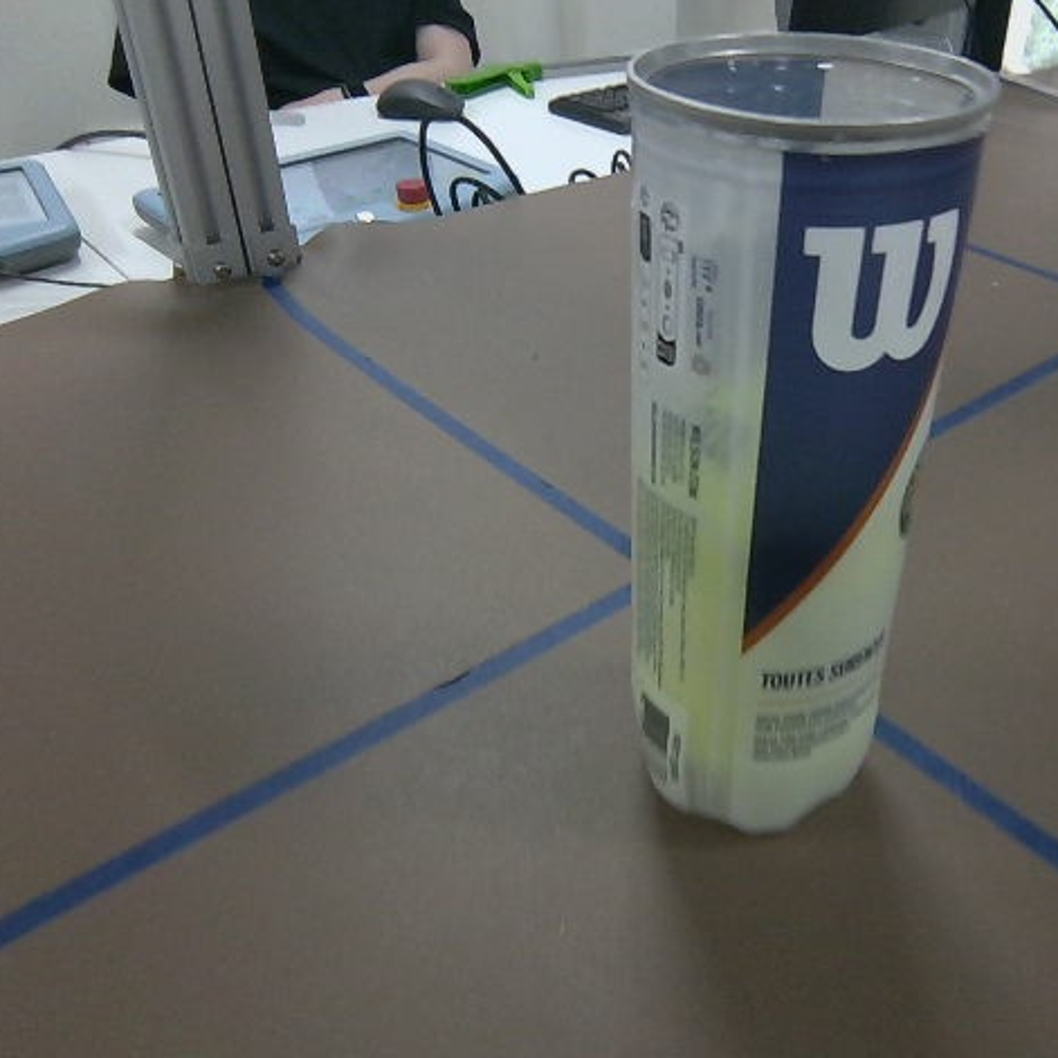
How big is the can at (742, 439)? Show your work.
Physical span ≈ 22.2 cm
Opposite edges: (672, 802), (821, 37)
Apparent span = √((821 − 672)² + (802 − 37)²) = 779 px
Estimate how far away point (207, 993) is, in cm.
28.1
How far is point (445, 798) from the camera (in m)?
0.329
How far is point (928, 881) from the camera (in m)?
0.308
